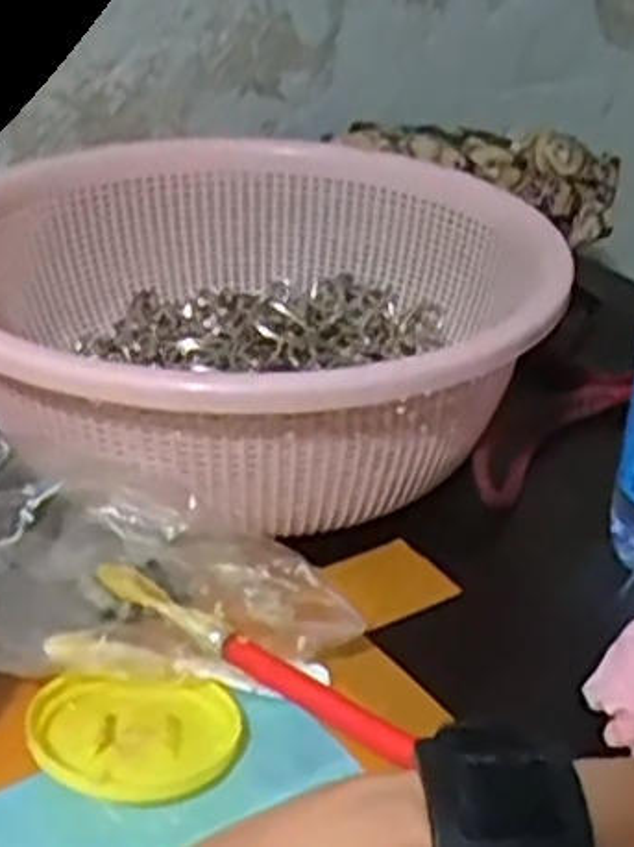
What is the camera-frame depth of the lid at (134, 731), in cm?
37.4
